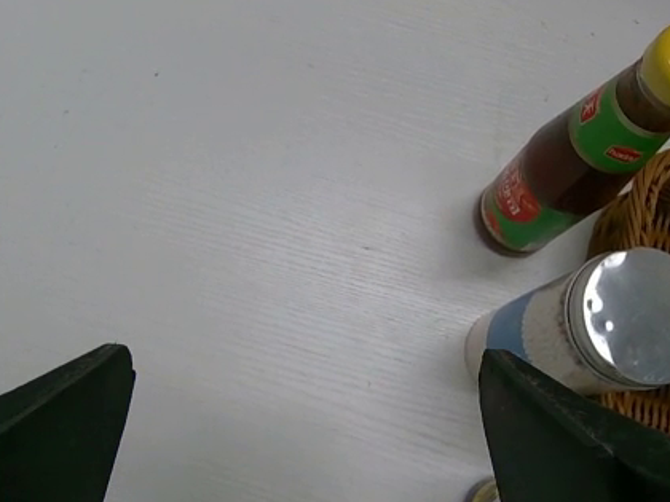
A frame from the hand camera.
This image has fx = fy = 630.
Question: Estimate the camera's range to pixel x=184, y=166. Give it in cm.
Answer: 40.7 centimetres

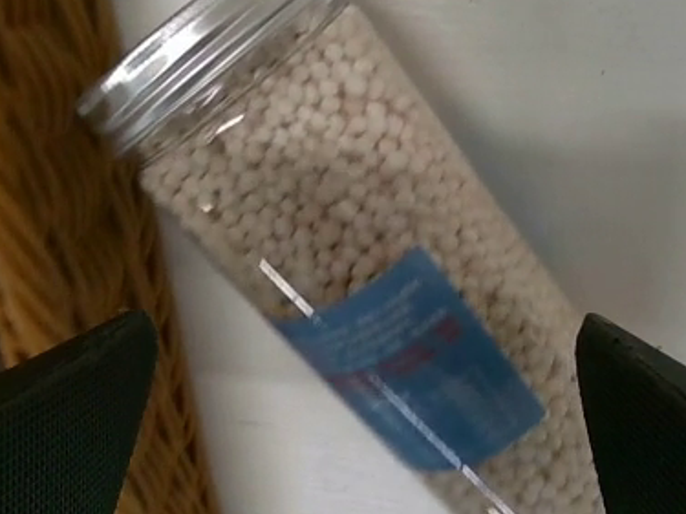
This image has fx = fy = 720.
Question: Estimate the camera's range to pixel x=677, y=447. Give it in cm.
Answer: 9.3 centimetres

